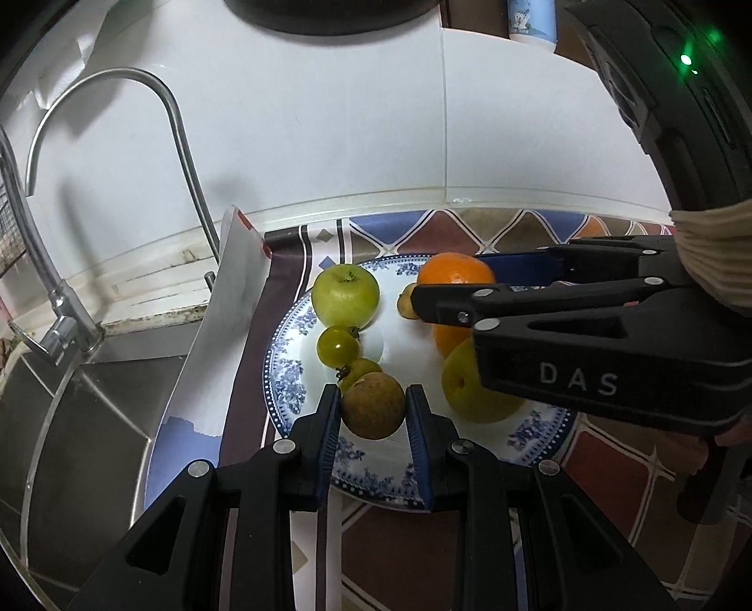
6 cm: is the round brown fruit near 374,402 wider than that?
No
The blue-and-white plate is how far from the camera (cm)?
Around 13.0 cm
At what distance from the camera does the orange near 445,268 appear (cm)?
Around 13.7 cm
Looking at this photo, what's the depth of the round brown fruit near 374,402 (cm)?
Around 10.9 cm
